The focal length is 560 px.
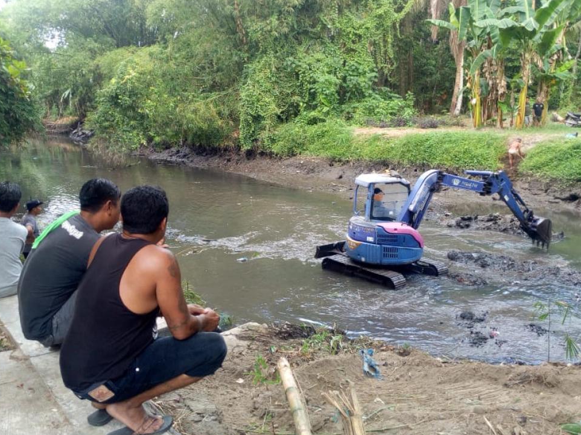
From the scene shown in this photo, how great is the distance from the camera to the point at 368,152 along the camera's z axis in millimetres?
20416

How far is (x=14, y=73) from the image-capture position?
32.4ft

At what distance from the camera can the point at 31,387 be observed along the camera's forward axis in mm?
3843

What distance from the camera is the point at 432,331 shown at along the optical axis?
776cm

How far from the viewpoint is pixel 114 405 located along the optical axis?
10.5 ft

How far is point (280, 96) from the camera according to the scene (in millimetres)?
24099

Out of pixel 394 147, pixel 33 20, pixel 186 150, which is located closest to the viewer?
pixel 394 147

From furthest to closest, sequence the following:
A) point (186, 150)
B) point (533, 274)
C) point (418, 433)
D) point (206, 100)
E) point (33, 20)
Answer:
point (33, 20) > point (186, 150) > point (206, 100) > point (533, 274) > point (418, 433)

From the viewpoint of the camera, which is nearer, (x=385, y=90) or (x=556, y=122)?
(x=556, y=122)

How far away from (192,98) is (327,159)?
22.5 ft

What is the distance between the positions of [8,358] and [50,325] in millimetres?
723

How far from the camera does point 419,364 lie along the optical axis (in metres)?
5.95

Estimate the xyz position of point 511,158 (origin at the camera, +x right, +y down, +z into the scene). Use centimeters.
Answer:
(692, -186, 1733)

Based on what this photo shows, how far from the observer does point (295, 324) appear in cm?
762

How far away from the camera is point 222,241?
13.0 metres

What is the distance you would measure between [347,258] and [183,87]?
16946 millimetres

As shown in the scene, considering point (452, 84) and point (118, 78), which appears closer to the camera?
point (118, 78)

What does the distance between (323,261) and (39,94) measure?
29226 millimetres

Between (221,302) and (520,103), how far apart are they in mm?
14838

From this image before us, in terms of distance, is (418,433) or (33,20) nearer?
(418,433)

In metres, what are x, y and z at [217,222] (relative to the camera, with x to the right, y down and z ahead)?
(-1.97, 0.14, 15.09)

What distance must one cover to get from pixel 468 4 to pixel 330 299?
46.8 feet

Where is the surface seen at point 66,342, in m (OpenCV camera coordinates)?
(-1.24, 0.69, 3.10)
